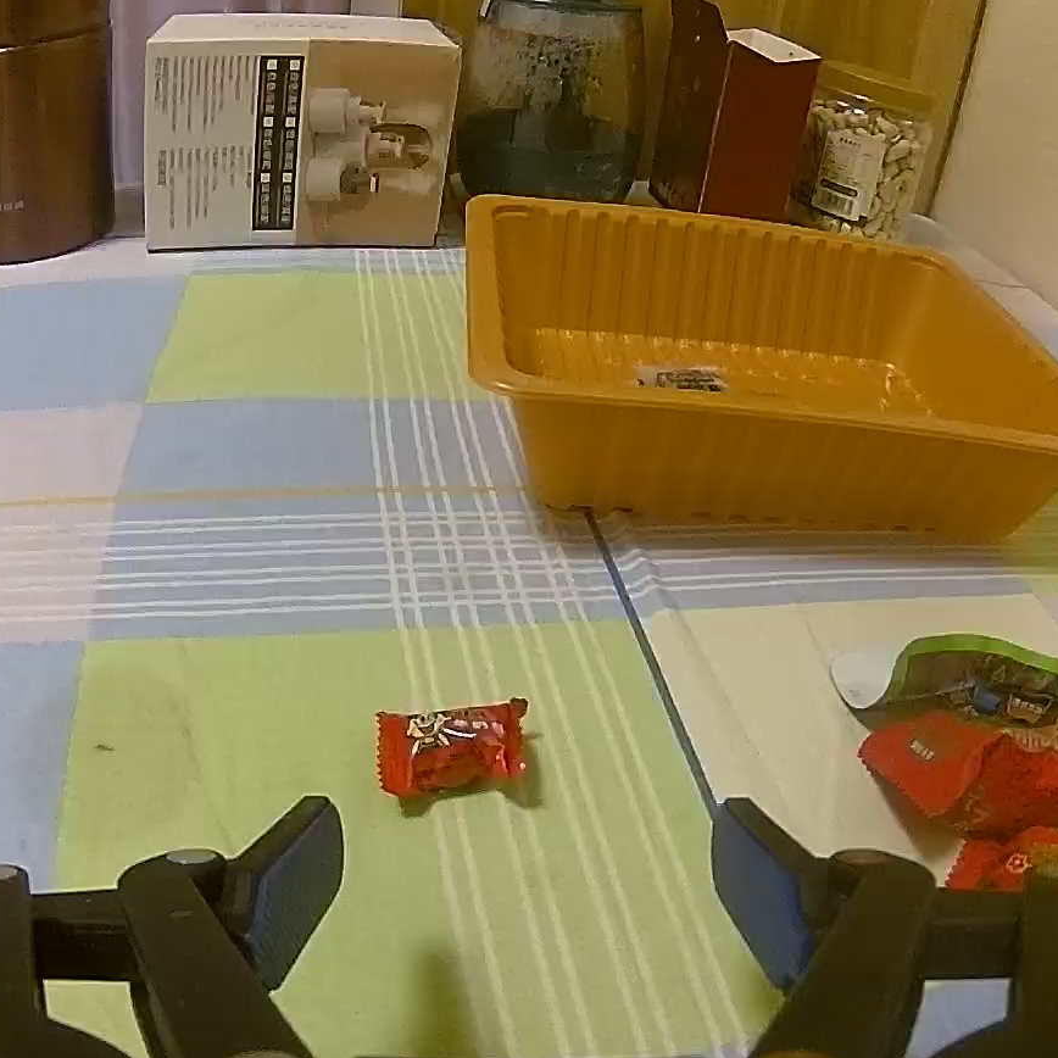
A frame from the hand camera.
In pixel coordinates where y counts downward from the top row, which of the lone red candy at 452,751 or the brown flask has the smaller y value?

the brown flask

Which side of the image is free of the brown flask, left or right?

right

